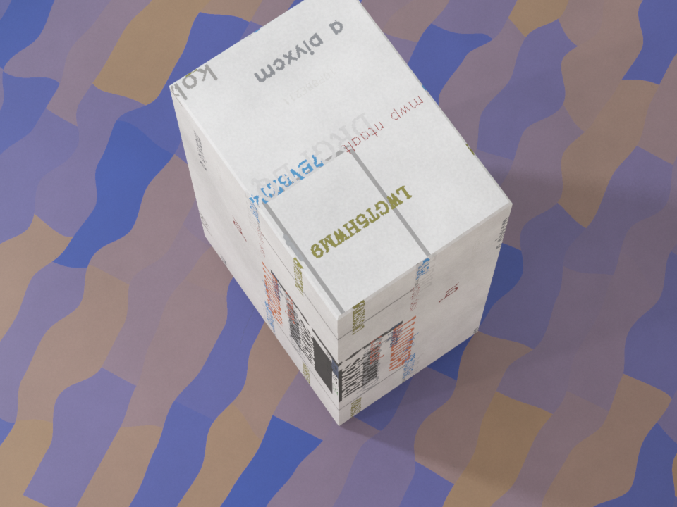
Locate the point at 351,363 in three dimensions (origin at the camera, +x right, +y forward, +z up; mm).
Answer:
(4, 622, -36)

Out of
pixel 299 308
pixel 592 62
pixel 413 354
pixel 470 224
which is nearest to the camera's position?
pixel 470 224

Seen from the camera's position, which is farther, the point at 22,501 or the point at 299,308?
the point at 22,501

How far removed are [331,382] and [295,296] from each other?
5.6 centimetres

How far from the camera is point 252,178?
569 millimetres

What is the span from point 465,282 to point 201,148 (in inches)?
3.89

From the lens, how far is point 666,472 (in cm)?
70.1

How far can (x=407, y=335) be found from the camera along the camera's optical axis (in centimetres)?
63.9

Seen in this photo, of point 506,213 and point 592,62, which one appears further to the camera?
point 592,62

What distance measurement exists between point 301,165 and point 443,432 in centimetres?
17.2

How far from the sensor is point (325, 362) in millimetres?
635

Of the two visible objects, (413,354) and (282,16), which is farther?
(413,354)

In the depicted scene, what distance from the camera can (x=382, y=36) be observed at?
582 millimetres

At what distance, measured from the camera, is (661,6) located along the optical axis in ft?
2.48

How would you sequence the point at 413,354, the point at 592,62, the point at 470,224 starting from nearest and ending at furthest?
the point at 470,224 < the point at 413,354 < the point at 592,62

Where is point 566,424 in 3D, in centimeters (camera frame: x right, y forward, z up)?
(8.5, 70.7, -6.4)

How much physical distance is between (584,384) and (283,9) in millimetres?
190

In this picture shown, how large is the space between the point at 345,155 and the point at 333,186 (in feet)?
0.04

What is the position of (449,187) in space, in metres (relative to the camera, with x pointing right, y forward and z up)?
(0.033, 0.568, 0.020)

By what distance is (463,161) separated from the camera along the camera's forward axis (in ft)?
1.87

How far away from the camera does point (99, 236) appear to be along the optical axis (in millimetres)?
728

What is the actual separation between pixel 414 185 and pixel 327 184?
26 millimetres

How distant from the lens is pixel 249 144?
1.876ft
